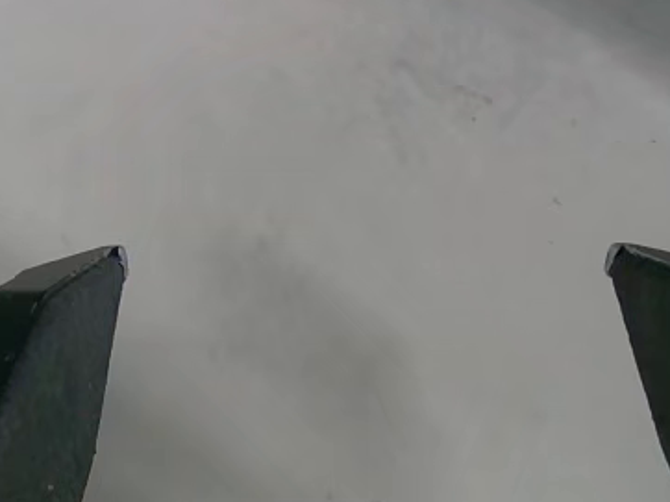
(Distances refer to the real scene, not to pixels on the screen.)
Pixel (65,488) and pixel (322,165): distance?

5.4 in.

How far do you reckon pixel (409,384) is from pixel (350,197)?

2.2 in.

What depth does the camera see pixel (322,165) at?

8.0 in.

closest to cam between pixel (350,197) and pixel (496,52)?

Pixel (350,197).

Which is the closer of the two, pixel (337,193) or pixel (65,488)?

Pixel (65,488).

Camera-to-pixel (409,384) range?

6.8 in.

